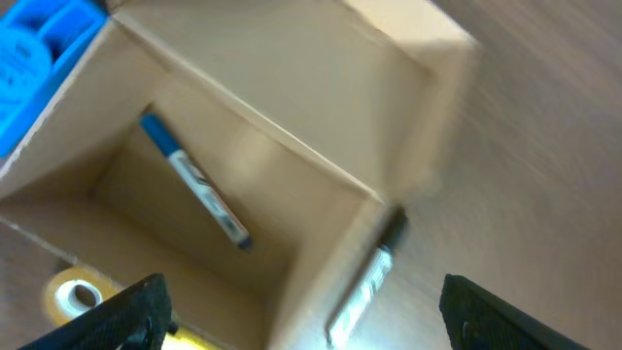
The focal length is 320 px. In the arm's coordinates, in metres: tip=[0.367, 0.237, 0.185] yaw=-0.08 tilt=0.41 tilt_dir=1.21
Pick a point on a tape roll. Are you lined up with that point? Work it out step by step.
Tape roll: at (76, 291)
Where the gripper would land: (282, 204)
Gap right in the picture ≈ -0.177 m
Gap up in the picture ≈ -0.073 m
Picture right, in the arm's axes = (cos(yaw), sin(yaw)) = (cos(-0.08), sin(-0.08)) = (0.997, -0.080)
Picture up, in the arm's axes = (-sin(yaw), cos(yaw)) = (0.080, 0.997)
Move = gap right * picture right + gap up * picture up = -0.177 * (0.997, -0.080) + (-0.073) * (0.080, 0.997) = (-0.182, -0.059) m
New position = tip + move = (0.367, 0.237) + (-0.182, -0.059) = (0.185, 0.178) m
Length of the move = sqrt((-0.182)^2 + (-0.059)^2) = 0.191 m
Lined up (within 0.02 m)? 0.191 >= 0.02, so no
